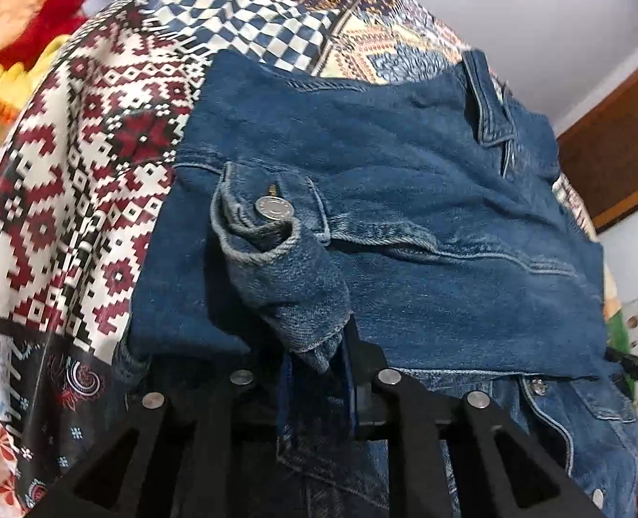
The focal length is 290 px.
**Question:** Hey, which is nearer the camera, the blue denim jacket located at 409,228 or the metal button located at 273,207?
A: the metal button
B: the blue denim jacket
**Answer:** A

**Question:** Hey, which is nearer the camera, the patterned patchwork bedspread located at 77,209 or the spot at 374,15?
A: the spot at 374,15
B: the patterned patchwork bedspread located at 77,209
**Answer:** B

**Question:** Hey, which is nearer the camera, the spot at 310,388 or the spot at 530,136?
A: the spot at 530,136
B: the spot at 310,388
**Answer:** B

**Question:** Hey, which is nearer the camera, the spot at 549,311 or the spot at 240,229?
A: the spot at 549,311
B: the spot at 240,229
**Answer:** B

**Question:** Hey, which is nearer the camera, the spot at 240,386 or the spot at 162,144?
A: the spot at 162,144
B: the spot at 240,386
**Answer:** B

